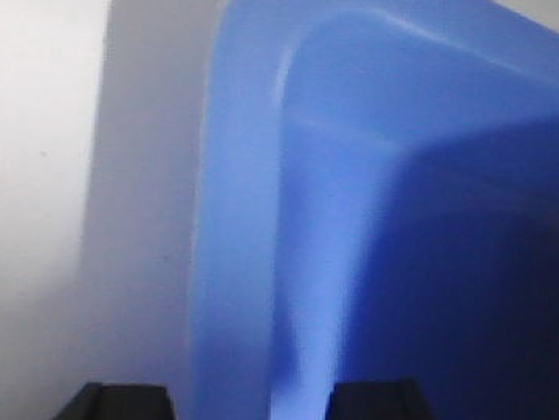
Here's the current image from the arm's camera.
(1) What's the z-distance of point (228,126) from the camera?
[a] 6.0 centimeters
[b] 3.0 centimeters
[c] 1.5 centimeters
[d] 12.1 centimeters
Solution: d
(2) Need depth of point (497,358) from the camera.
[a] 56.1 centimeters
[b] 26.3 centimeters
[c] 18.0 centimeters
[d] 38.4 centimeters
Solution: c
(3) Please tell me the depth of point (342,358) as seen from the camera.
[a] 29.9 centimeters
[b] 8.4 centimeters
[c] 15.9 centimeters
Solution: c
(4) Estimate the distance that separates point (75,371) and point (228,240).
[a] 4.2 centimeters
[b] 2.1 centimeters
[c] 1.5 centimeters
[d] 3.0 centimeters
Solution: a
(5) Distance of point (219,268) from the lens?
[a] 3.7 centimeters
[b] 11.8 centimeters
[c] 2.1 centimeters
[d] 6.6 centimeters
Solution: b
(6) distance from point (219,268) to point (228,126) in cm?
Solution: 2.3 centimeters
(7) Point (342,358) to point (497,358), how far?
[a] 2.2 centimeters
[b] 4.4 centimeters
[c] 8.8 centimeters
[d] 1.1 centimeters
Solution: b
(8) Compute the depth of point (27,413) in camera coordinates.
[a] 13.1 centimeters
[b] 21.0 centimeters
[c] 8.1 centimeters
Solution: a
